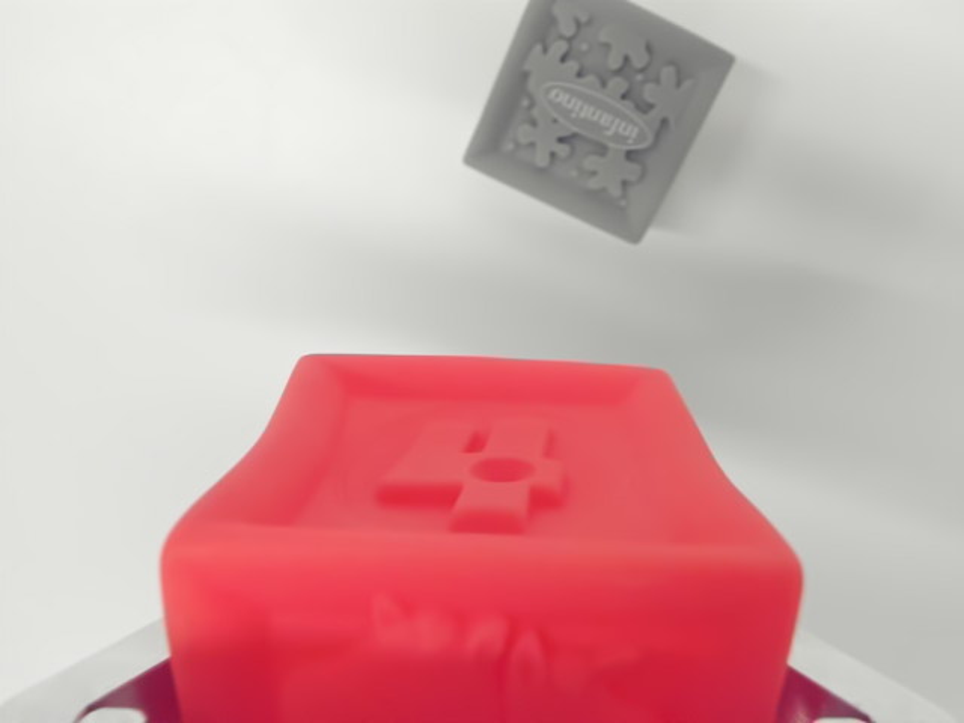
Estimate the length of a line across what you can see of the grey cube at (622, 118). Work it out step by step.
Actual size ≈ 5.4 cm
Edges: (505, 62), (687, 150)
Size in pixels = sqrt((687 - 505)^2 + (150 - 62)^2) = 202 px
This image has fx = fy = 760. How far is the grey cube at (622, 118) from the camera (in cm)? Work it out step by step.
Depth = focal length * actual size / size in pixels = 760 * 5.4 / 202 = 20.3 cm
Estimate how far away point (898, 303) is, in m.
0.267
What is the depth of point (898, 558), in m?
0.296
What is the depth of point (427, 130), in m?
0.253
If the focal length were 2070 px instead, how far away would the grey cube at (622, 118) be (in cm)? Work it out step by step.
Depth = focal length * actual size / size in pixels = 2070 * 5.4 / 202 = 55.3 cm
